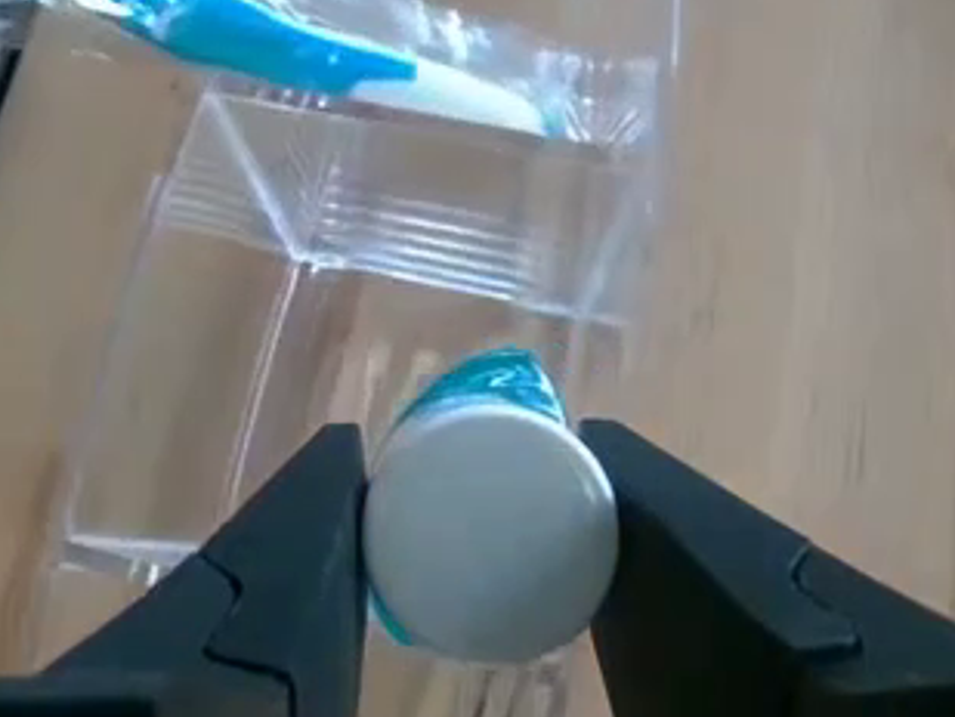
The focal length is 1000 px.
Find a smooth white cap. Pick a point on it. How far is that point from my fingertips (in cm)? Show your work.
Where the fingertips would meet: pixel (485, 458), depth ~ 10.9 cm
Smooth white cap: pixel (489, 533), depth ~ 8.0 cm
Ahead = object depth - fingertip depth = 8.0 - 10.9 = -2.9 cm
Right of the fingertips ~ -0.2 cm
Down from the fingertips ~ 0.1 cm
Straight-line distance = sqrt(ahead**2 + right**2 + down**2) = sqrt((-2.9)**2 + (-0.2)**2 + 0.1**2) = 2.9 cm
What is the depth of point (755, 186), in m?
0.215
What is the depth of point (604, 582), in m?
0.082
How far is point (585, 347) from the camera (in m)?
0.208
